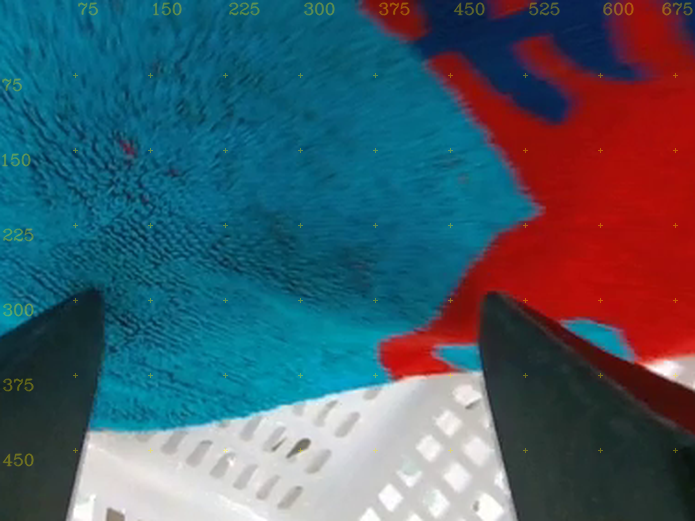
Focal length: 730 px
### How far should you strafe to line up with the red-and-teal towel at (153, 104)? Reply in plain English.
Close to 2.5 cm to the left.

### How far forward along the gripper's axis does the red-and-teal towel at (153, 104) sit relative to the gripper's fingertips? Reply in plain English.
2.0 cm ahead.

